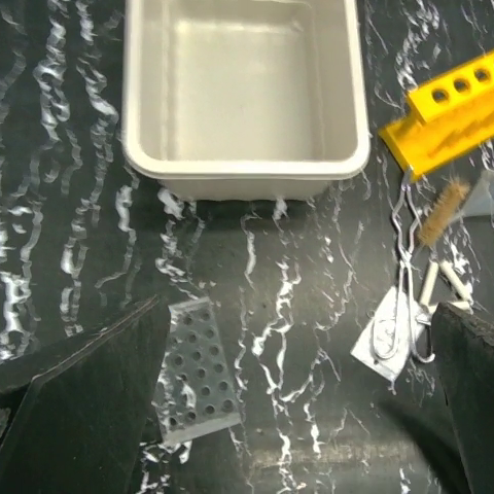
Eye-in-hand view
<question>In the camera image, with column numbers increasing rightward, does the tan stick seen at column 444, row 211 have a smaller or larger column number than the gripper?
[A] larger
[B] smaller</question>
<answer>[A]</answer>
<question>To centre the tan stick seen at column 444, row 211, which direction would be productive to pan, right or left?
[A] left
[B] right</question>
<answer>[B]</answer>
